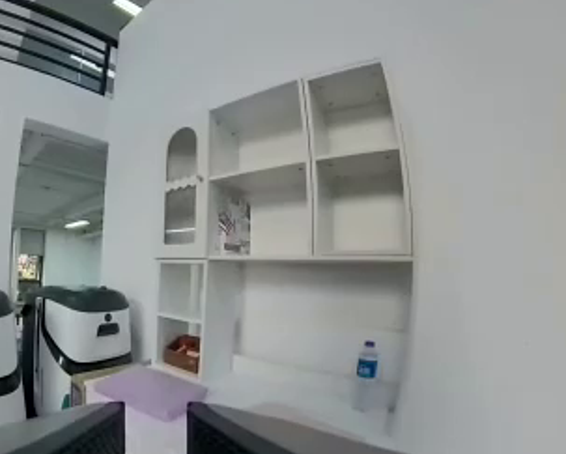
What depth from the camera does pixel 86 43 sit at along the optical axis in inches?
84.28

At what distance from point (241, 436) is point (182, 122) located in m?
1.34

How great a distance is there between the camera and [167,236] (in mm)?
1155

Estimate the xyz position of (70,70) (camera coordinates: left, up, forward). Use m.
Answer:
(1.775, 1.564, 1.968)

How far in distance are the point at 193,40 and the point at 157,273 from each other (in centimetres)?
164.1

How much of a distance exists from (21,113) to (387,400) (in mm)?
2757

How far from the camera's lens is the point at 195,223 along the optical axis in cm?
109.7

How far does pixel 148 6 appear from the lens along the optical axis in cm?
223.4

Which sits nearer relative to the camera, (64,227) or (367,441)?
(367,441)

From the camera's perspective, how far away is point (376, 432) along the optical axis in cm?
74.8

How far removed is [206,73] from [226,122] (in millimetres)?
634

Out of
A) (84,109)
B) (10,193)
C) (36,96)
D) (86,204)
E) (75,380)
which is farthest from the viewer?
(86,204)

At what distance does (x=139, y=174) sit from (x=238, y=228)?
3.524 ft

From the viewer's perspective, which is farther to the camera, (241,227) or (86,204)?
(86,204)

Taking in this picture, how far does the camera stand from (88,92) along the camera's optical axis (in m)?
2.01

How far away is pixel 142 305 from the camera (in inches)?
62.04

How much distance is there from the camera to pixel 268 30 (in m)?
1.49

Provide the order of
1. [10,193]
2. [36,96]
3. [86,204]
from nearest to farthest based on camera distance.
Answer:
[10,193] → [36,96] → [86,204]

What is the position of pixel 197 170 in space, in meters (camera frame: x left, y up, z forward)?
(0.338, 0.238, 1.135)

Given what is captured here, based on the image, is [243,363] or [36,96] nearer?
[243,363]

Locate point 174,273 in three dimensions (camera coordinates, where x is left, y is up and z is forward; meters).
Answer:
(0.492, -0.215, 1.238)

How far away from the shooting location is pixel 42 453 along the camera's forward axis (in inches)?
1.57

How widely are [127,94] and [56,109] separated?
0.62 meters
